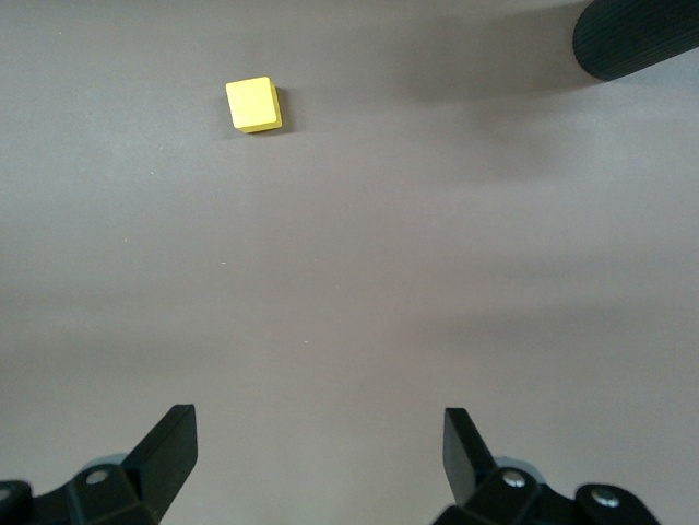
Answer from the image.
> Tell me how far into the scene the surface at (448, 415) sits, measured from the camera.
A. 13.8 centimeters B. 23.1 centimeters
A
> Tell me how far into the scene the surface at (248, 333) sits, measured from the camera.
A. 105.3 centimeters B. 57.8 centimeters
B
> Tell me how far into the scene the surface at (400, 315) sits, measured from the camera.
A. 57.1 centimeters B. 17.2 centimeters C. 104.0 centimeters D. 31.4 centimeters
A
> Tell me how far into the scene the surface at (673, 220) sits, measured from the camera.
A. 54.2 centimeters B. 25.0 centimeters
A
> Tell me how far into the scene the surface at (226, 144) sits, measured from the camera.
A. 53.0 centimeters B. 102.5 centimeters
A
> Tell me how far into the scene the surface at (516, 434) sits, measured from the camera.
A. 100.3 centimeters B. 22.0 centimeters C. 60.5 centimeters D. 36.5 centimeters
C
